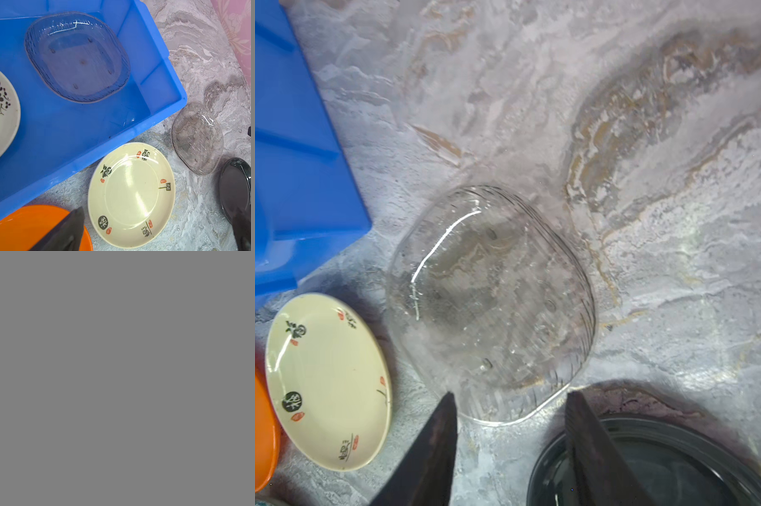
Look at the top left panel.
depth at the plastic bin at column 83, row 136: 11 in
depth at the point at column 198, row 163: 13 in
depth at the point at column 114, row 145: 8 in
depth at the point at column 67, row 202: 10 in
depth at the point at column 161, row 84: 11 in
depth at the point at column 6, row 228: 9 in
